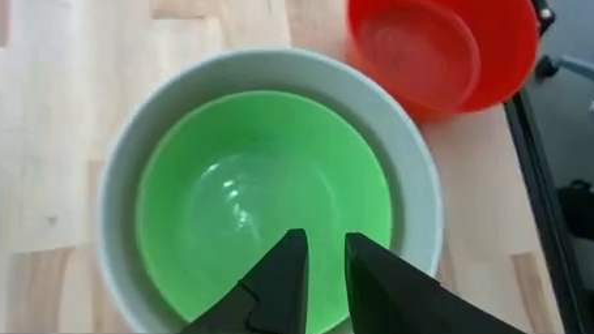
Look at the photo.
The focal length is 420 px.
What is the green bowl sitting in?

The green bowl is sitting inside a larger pale grey or white bowl.

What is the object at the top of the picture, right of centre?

It is a red-orange bowl or cup, partly cut off by the top edge.

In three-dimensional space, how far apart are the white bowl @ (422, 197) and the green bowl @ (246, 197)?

approximately 3.8 inches

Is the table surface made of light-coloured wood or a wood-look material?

Yes, it looks like light wood.

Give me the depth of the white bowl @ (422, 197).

approximately 7.6 inches

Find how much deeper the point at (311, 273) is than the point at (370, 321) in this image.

approximately 5.7 inches

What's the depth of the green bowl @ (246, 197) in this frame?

approximately 9.4 inches

